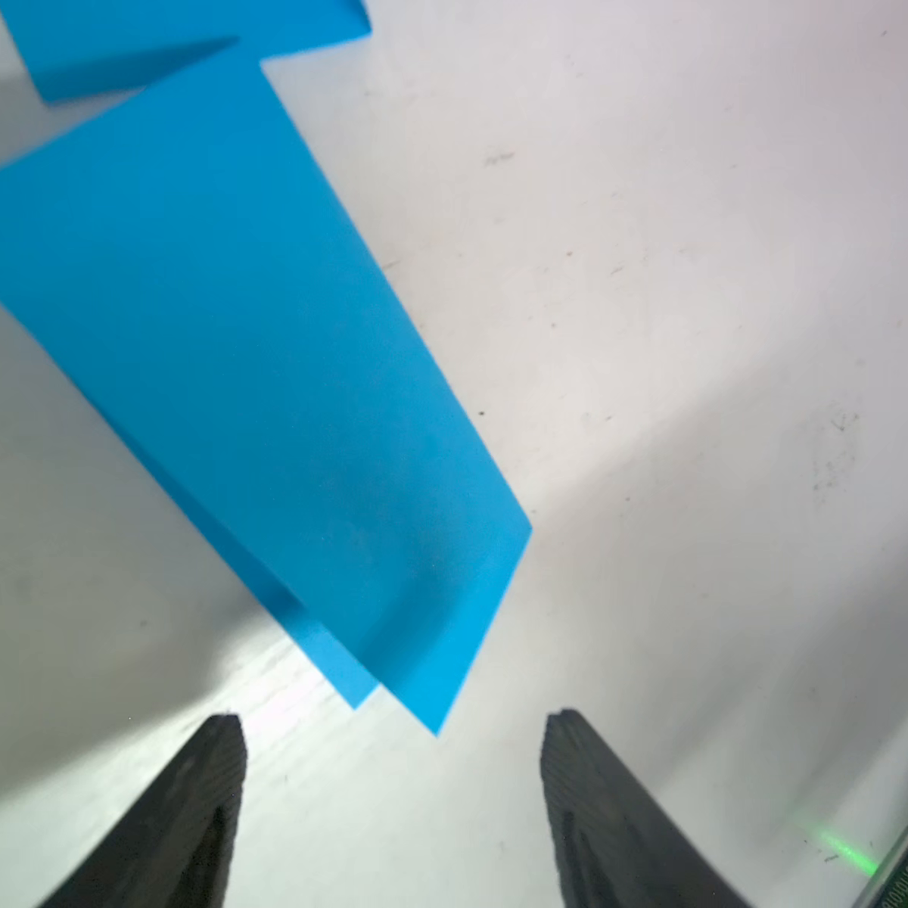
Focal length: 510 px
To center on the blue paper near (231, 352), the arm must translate left.
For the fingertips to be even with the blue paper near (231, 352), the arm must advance 0.029m.
